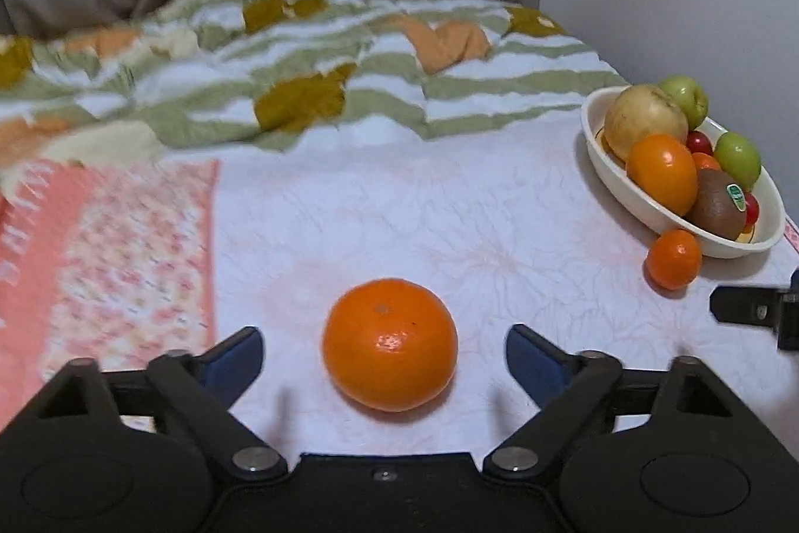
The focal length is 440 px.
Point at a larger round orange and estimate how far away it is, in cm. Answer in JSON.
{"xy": [389, 338], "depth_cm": 16.8}
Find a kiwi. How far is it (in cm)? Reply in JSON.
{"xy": [719, 211], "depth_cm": 23.3}
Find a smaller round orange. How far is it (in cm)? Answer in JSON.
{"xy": [673, 259], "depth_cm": 22.1}
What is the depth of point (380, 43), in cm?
75.6
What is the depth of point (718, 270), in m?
0.25
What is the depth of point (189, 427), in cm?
7.0
